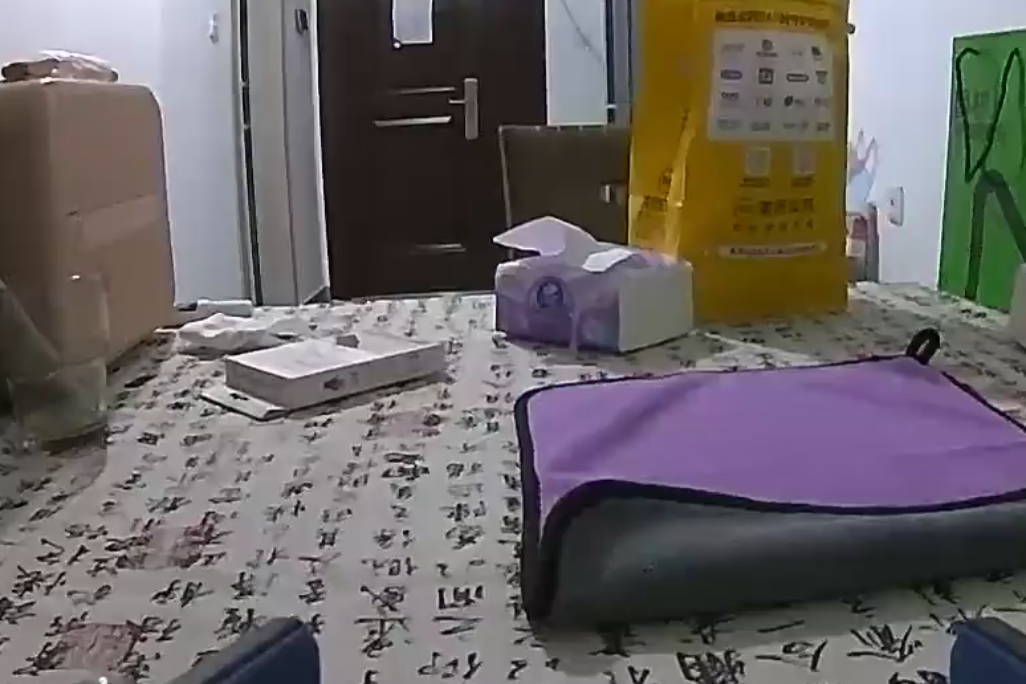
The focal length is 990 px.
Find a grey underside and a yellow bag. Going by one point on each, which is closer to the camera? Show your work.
Grey underside: at (631, 562), depth ~ 35.2 cm
Yellow bag: at (742, 53), depth ~ 77.8 cm
Depths: 35.2 < 77.8
Closer: grey underside
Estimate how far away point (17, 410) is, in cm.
53.9
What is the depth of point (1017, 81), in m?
0.84
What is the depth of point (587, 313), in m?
0.75
